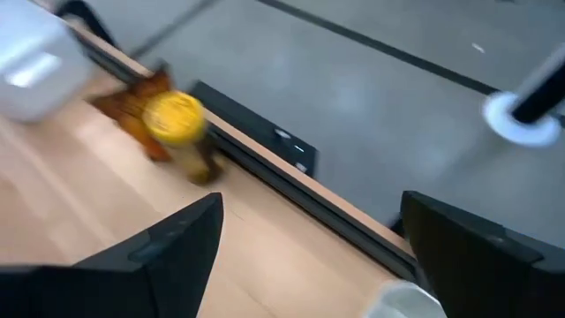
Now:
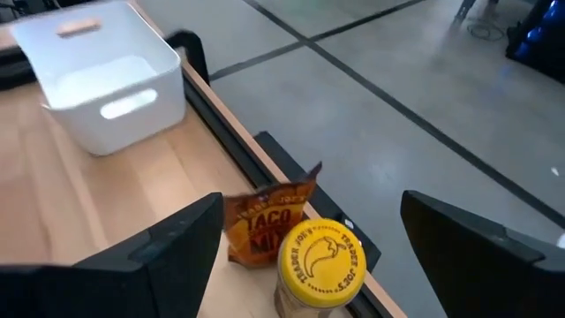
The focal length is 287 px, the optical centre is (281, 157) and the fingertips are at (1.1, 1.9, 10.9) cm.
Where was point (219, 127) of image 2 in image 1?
[126, 75]
